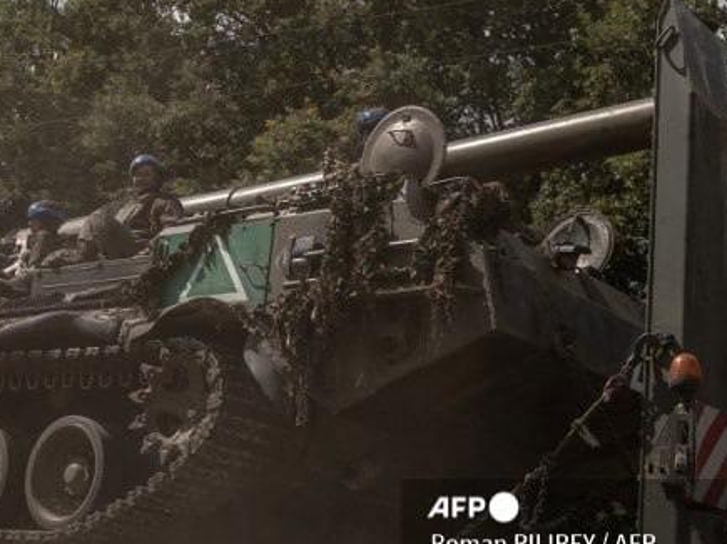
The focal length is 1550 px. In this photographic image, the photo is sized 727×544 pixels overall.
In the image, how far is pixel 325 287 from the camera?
8287 mm

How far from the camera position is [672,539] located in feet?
21.6

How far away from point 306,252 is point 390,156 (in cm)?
73

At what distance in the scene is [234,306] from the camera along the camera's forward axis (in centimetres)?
884

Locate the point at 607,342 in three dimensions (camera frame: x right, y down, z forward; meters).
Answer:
(1.43, 0.42, 9.08)

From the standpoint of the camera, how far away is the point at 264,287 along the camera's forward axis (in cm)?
886

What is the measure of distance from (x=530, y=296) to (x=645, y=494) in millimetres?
1925

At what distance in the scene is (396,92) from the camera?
21245 mm

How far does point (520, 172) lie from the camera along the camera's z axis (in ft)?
31.9

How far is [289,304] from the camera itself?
8.45 m

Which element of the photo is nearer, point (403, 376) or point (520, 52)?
point (403, 376)

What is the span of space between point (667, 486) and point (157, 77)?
64.1 ft

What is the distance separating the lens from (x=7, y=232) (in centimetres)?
1347

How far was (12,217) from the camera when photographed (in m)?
13.5

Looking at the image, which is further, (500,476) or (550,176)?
(550,176)

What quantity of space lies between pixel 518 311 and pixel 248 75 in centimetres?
1697

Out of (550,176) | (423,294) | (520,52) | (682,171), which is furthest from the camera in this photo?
(520,52)

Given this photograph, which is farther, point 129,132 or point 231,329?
point 129,132

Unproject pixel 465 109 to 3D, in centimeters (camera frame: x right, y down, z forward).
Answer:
(151, -242, 2306)

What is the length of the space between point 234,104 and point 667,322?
18099mm

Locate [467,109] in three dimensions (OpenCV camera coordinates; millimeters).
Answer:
(1540, -2422, 23077)

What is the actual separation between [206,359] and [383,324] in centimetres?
105

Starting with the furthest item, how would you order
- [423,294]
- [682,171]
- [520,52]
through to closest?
[520,52], [423,294], [682,171]
